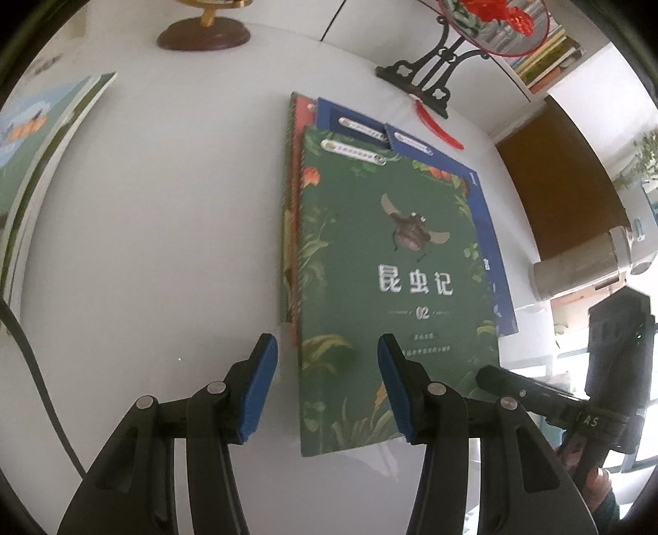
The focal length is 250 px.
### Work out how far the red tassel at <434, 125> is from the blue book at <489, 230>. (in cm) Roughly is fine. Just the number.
19

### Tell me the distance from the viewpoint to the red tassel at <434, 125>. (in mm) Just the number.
323

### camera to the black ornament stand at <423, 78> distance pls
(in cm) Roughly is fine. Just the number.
32

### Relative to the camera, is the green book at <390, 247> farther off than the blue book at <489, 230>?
Nope

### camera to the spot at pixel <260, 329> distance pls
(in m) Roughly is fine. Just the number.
0.14

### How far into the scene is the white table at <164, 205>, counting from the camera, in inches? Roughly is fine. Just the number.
5

